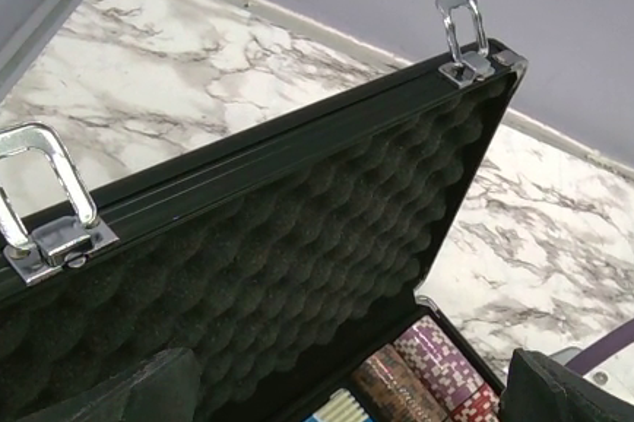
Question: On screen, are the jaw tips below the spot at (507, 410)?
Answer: No.

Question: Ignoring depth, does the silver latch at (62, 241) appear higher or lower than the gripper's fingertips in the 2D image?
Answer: The silver latch at (62, 241) is higher in the 2D image.

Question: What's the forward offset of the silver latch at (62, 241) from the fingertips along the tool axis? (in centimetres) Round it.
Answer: Approximately 3 cm.

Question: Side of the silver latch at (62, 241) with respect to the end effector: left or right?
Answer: Left, that's it.

